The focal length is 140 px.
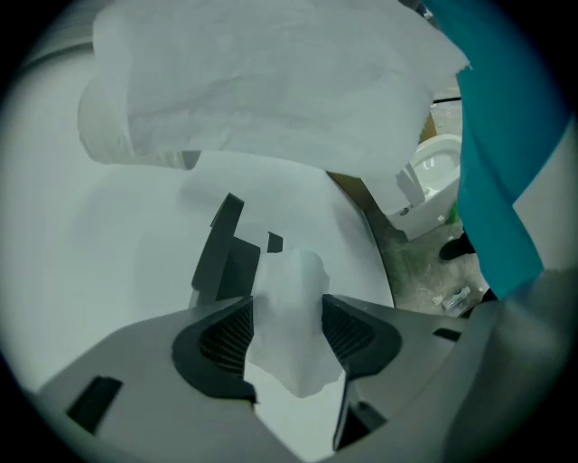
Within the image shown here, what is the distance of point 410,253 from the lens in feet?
2.613

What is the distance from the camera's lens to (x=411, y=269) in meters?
0.766

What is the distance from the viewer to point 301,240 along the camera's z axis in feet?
1.141

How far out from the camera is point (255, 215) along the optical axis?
285 mm

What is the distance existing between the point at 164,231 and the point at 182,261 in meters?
0.051

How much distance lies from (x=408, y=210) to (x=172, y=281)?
0.824 meters

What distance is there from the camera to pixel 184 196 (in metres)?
0.197

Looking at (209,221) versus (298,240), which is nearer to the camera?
(209,221)

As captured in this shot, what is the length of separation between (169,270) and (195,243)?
5.4 centimetres

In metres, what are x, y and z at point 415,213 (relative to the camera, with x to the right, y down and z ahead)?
(0.634, -0.082, 0.536)

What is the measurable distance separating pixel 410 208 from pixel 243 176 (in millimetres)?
701

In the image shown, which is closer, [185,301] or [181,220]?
[185,301]

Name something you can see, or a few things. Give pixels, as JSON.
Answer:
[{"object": "holder", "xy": [224, 257]}]

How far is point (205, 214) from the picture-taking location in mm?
209

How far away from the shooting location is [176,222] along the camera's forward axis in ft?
0.564

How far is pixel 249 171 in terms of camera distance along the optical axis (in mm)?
344

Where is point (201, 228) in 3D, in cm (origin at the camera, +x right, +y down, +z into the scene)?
(-13.9, -0.3, 19.5)

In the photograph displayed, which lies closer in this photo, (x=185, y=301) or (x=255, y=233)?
(x=185, y=301)
